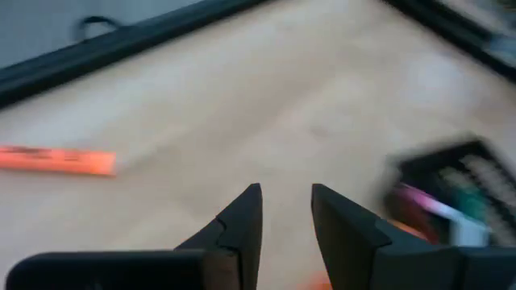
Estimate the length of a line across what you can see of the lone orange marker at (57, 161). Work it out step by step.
Physical span ≈ 2.0 cm
Endpoints: (57, 171), (58, 148)
Span in the image = √((58 − 57)² + (171 − 148)²) = 23 px
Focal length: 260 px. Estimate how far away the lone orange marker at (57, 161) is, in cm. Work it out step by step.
Distance from the camera = focal length × physical span ÷ span in the image = 260 × 2.0 ÷ 23 = 22.6 cm
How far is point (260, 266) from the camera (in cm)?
20.2
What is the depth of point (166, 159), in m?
0.235
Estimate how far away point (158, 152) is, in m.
0.237
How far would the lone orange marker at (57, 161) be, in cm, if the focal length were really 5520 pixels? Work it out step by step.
Distance from the camera = focal length × physical span ÷ span in the image = 5520 × 2.0 ÷ 23 = 480.0 cm
